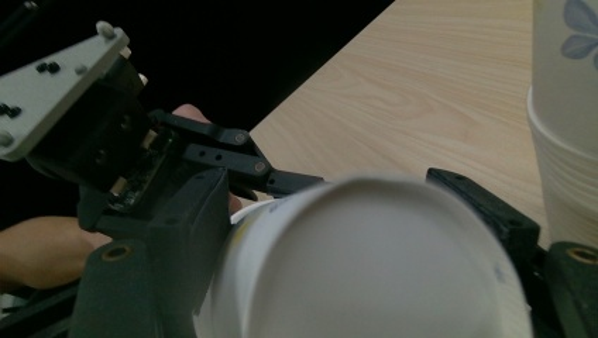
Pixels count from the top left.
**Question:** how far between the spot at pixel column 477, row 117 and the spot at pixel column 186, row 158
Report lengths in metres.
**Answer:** 0.226

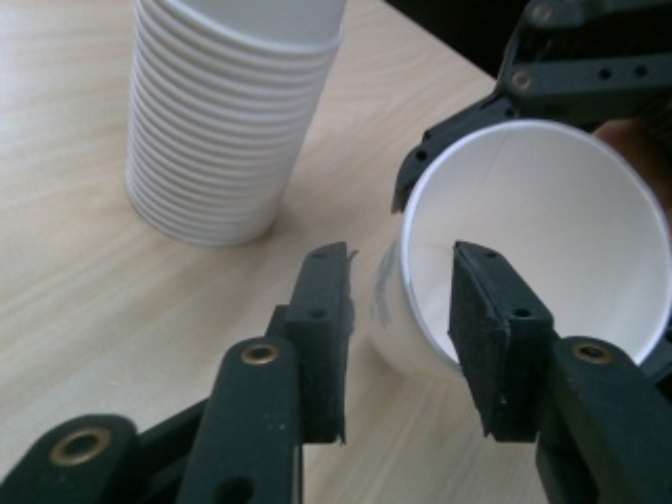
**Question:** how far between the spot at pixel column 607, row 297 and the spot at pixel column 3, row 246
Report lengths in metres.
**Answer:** 0.207

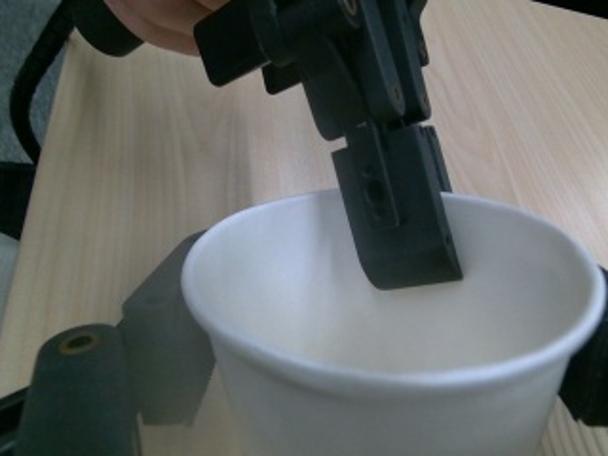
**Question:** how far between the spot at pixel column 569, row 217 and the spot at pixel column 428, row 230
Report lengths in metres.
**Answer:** 0.233

